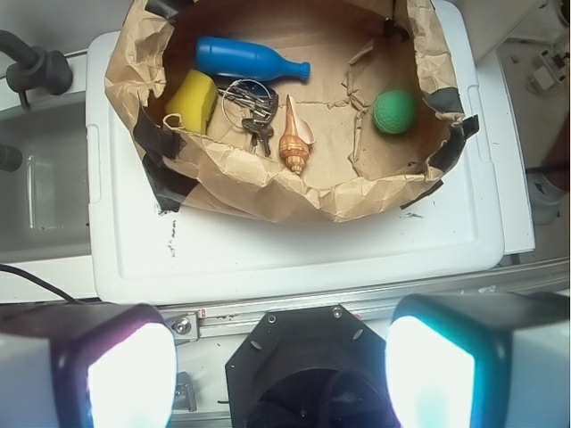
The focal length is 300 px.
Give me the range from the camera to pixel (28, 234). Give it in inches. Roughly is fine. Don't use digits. twelve inches
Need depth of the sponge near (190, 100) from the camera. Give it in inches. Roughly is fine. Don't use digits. eleven inches
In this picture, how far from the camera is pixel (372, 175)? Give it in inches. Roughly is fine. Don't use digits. eleven inches
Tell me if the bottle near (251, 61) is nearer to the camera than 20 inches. yep
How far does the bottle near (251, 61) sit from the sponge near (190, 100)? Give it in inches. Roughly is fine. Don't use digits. three inches
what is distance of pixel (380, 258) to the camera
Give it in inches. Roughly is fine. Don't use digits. eleven inches
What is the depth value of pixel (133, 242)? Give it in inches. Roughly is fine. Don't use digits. eleven inches
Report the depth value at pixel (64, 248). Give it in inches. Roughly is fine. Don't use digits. twelve inches
